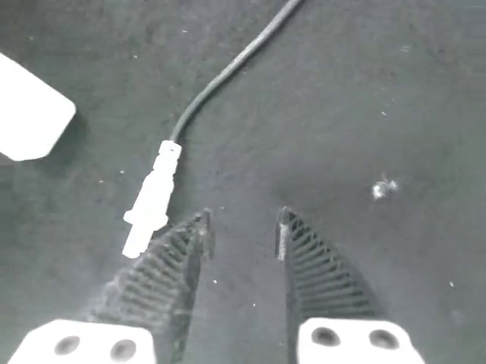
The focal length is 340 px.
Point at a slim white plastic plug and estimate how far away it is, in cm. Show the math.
Location: (147, 216)
Edges: (126, 255), (181, 150)
Apparent span = sqrt((181 - 126)^2 + (255 - 150)^2) = 119 px
True span ≈ 5.4 cm
Depth = focal length * true span / apparent span = 340 * 5.4 / 119 = 15.4 cm
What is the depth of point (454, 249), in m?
0.172
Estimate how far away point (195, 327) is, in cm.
17.5
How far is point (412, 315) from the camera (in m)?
0.177
